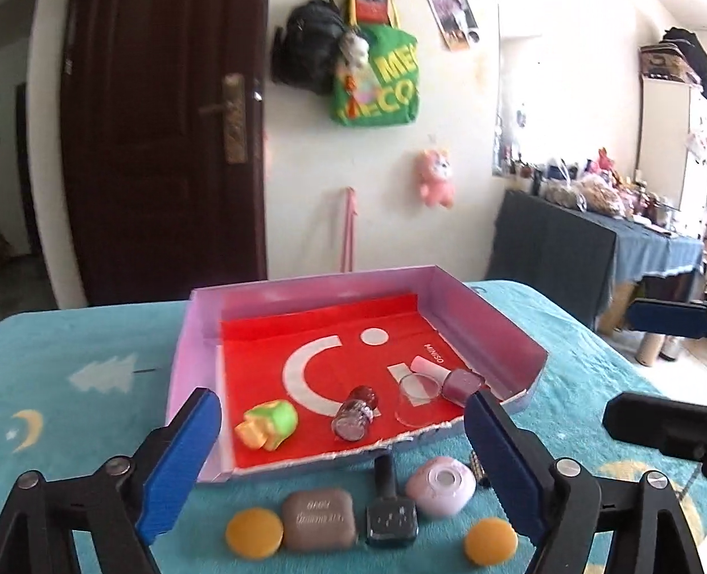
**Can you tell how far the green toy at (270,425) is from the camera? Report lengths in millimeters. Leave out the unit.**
238

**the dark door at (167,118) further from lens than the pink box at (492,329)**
Yes

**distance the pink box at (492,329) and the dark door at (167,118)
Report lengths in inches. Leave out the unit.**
39.8

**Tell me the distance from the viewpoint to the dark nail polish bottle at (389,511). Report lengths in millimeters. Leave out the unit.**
195

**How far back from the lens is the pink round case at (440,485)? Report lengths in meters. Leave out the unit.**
0.208

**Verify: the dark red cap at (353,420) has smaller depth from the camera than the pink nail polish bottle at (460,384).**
Yes

